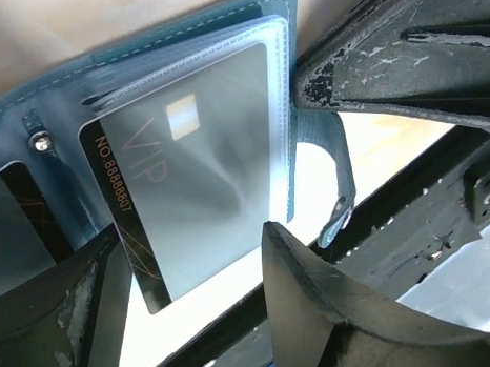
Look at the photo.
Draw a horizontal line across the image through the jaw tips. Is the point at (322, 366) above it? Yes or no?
no
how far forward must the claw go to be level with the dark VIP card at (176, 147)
~0.011 meters
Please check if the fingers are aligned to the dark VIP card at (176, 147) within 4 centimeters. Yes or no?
yes
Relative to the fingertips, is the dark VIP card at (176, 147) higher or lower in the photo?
higher
